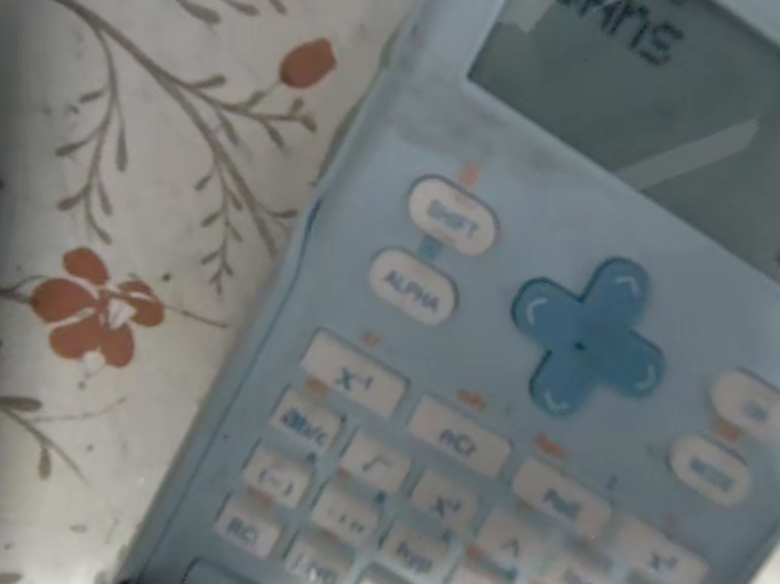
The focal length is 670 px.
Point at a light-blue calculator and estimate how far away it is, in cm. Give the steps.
Position in the image: (691, 145)
Edges: (295, 228), (771, 551)
Span in pixels = sqrt((771 - 295)^2 + (551 - 228)^2) = 575 px
Actual span: about 7.8 cm
Depth = focal length * actual span / span in pixels = 670 * 7.8 / 575 = 9.1 cm
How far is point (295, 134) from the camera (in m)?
0.100
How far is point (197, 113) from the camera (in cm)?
9.9
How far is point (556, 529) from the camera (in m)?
0.093
